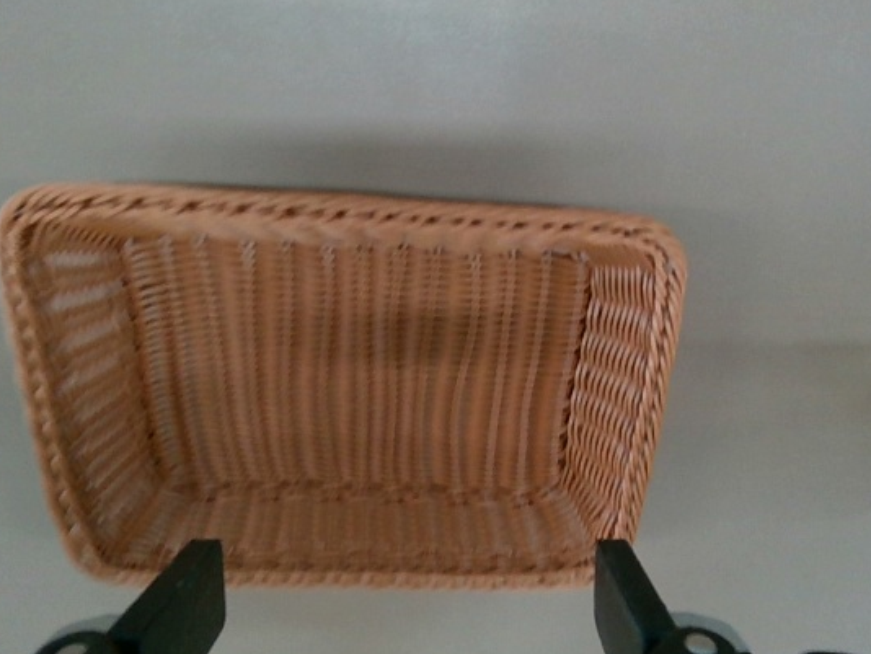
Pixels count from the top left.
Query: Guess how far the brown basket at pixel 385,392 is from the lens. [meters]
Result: approx. 0.405 meters
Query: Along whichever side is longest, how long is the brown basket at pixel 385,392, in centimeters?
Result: approx. 34.1 centimeters
